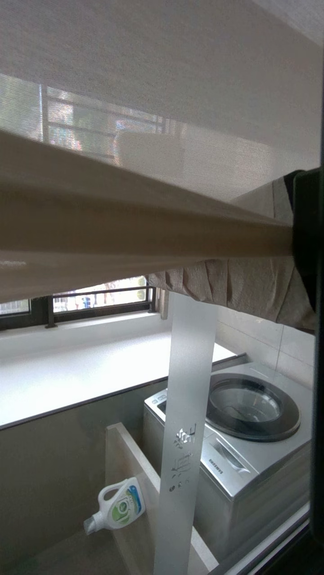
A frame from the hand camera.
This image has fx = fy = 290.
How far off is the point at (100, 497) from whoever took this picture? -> Roughly 1.22 m.
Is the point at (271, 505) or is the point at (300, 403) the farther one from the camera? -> The point at (300, 403).
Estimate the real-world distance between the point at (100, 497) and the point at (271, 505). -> Roughly 0.70 m.
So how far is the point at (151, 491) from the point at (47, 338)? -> Roughly 1.02 m.
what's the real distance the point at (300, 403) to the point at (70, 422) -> Roughly 1.04 m.
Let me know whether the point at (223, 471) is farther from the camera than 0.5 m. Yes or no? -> Yes.
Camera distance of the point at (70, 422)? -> Roughly 1.28 m.
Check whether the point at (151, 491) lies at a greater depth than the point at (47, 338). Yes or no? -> No.
